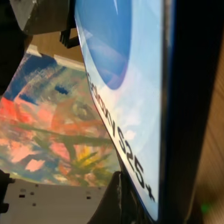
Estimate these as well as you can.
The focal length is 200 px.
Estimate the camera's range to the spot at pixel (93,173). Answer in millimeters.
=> about 1423 mm
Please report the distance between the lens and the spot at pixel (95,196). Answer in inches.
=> about 14.2 in
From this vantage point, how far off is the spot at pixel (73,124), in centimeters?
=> about 106.7 cm
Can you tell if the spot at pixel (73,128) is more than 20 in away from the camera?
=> yes
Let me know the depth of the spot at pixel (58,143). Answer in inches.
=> about 46.0 in
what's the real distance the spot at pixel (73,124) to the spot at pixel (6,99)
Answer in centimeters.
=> about 32.5 cm
